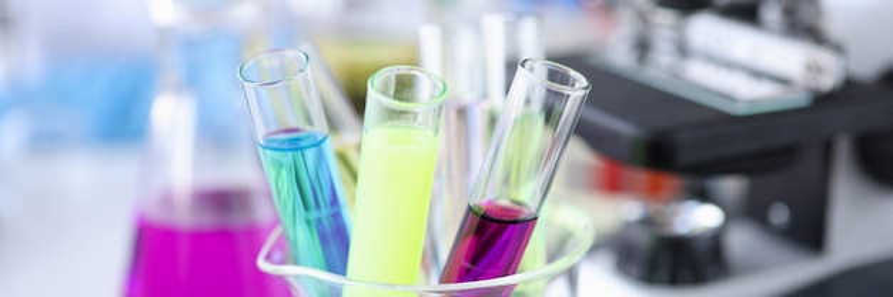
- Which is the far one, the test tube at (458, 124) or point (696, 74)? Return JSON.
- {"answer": "point (696, 74)"}
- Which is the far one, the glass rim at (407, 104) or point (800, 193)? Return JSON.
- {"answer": "point (800, 193)"}
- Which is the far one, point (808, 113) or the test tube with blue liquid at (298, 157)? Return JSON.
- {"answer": "point (808, 113)"}
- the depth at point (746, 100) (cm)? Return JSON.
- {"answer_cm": 55.3}
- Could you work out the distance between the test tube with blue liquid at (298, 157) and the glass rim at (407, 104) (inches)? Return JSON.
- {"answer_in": 1.3}
